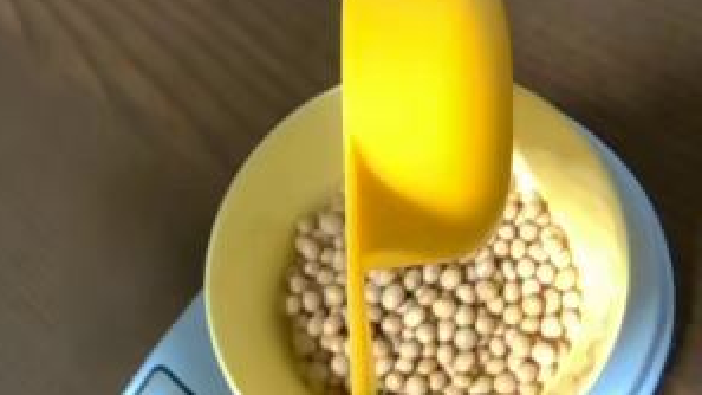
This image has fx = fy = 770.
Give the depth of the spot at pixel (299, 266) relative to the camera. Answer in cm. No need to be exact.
26 centimeters.
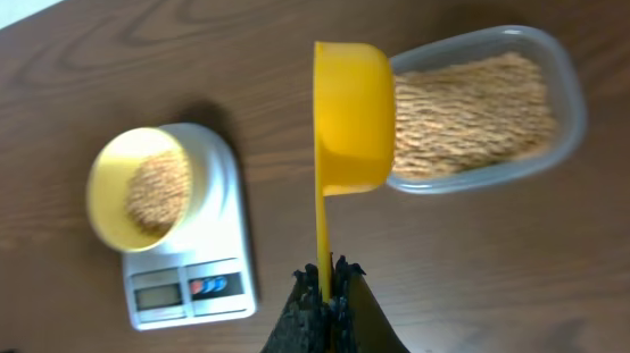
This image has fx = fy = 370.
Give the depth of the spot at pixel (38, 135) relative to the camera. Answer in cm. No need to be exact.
53 centimeters.
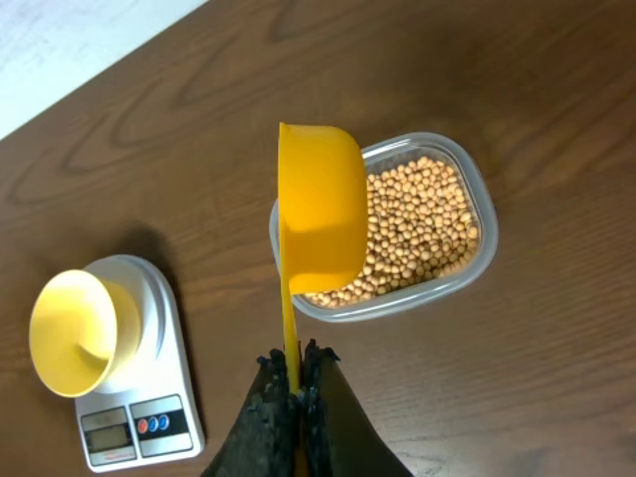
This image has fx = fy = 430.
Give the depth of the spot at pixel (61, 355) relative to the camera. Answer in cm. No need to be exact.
42 centimeters.
